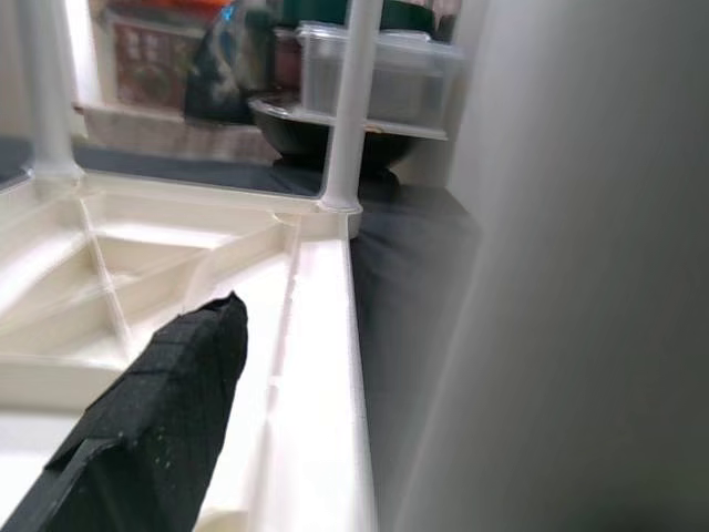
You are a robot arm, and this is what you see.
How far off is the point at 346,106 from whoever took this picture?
435 mm

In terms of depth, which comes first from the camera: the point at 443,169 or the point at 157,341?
the point at 157,341

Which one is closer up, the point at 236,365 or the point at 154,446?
the point at 154,446

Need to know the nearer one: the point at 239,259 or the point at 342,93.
the point at 239,259

